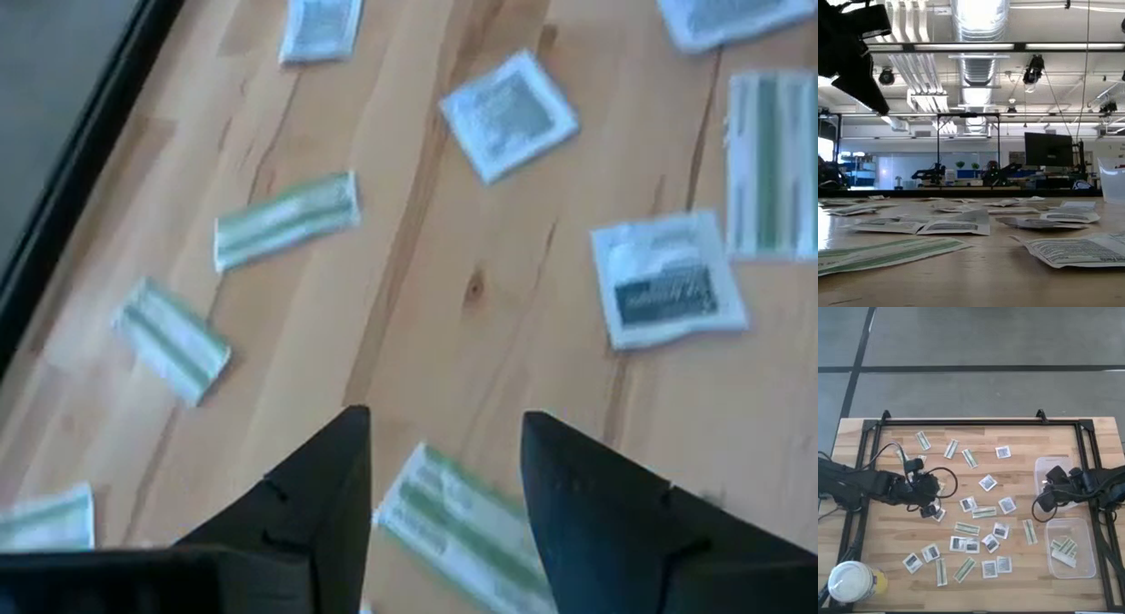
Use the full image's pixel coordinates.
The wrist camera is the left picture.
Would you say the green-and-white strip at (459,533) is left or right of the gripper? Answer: right
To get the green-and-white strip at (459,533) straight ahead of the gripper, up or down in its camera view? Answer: down
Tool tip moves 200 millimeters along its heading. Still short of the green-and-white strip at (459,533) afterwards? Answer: No
